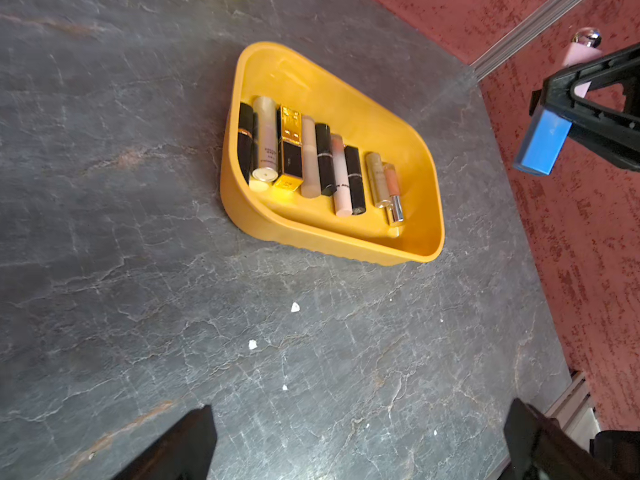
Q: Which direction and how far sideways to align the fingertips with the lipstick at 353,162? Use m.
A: 0.009 to the left
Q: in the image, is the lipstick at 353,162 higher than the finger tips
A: yep
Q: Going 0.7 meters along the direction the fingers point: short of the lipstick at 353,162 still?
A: nope
